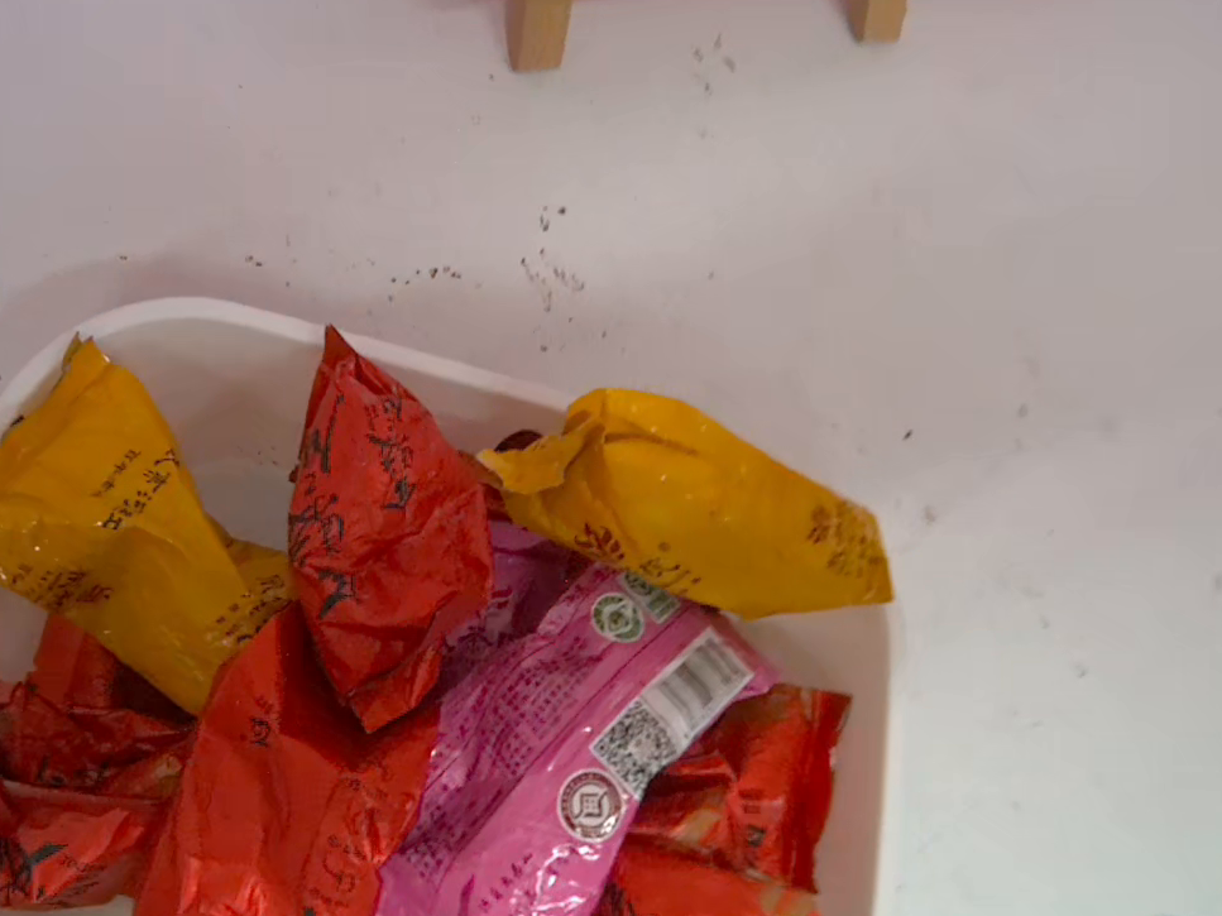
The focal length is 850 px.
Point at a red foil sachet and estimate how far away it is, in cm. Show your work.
Pixel: (389, 546)
Opposite edges: (288, 529), (488, 529)
Apparent size = 488 − 288 = 200 px
True size ≈ 4.6 cm
Distance = focal length × true size ÷ apparent size = 850 × 4.6 ÷ 200 = 19.5 cm
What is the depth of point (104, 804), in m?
0.195
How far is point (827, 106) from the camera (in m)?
0.359
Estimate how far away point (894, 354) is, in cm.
33.5
